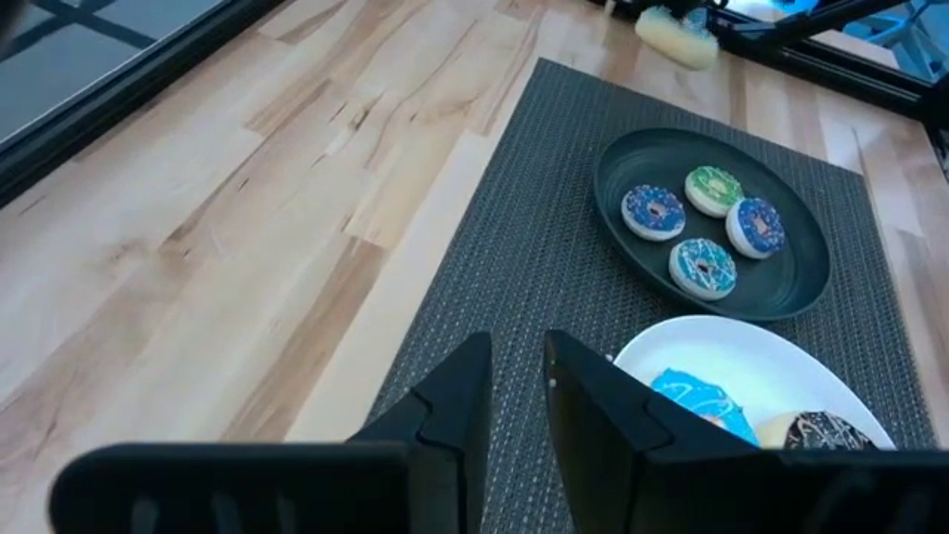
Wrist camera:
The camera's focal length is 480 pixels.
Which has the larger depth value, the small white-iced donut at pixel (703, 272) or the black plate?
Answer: black plate
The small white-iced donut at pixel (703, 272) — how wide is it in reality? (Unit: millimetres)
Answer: 48
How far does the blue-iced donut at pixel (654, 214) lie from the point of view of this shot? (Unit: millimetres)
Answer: 368
